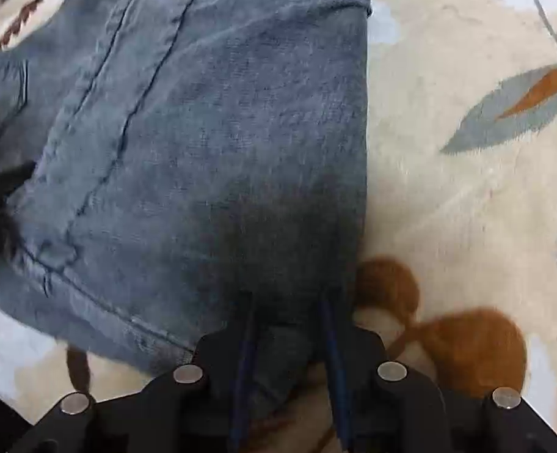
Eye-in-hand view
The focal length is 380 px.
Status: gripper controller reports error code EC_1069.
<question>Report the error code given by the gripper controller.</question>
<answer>The gripper controller's error code is EC_1069.</answer>
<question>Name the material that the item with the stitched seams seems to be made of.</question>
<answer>Woven fabric, possibly denim</answer>
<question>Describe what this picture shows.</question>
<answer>A blue-grey piece of fabric with stitched seams lies on a cream cloth with brown and grey floral shapes, with black gripper parts with round metal fasteners along the bottom edge.</answer>
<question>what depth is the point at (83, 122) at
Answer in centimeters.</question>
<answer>17.4</answer>
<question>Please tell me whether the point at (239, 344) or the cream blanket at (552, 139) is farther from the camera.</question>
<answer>cream blanket at (552, 139)</answer>
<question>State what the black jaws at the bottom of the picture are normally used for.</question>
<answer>They are normally used for gripping and picking up objects.</answer>
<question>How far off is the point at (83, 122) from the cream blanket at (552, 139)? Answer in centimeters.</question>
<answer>22.4</answer>
